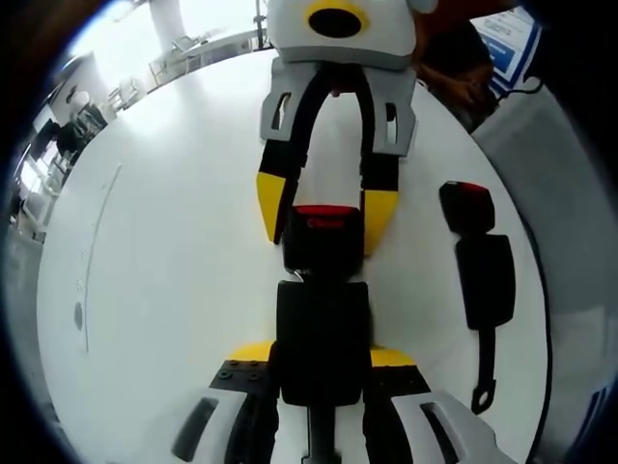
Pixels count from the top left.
Q1. What is the depth value of point [180, 217]? Reply in plain English.
A1. From the lens, point [180, 217] is about 0.159 m away.

Q2. How far away from the viewer does point [405, 98] sit? Reply in plain English.
A2. From the lens, point [405, 98] is about 0.092 m away.

Q3. Is point [253, 221] less than 0.084 m out from the lens? Return a boolean.
A3. false

Q4. Tell me the distance between point [211, 365] and point [440, 396]. Reply in plain English.
A4. Measured in 3D, the distance from point [211, 365] to point [440, 396] is 0.143 m.

Q5. How far back from the lens is point [240, 321]? Reply in plain English.
A5. Looking through the camera, point [240, 321] is about 0.129 m away.

Q6. What distance separates point [275, 248] from point [180, 217]? Reply in plain English.
A6. The distance from point [275, 248] to point [180, 217] is 0.103 m.

Q7. Which is farther out, point [211, 365] or point [440, 396]? Reply in plain English.
A7. Between point [211, 365] and point [440, 396], the greater distance from the camera belongs to point [211, 365].

